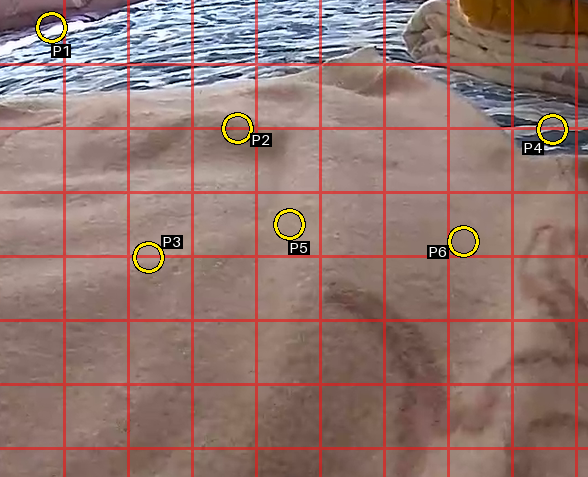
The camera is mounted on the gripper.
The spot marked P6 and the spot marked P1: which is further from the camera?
spot marked P1
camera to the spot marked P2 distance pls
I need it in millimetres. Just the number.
371
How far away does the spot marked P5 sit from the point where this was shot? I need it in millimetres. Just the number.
268
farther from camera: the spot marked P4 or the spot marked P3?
spot marked P4
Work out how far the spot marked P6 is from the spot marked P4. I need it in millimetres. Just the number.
193
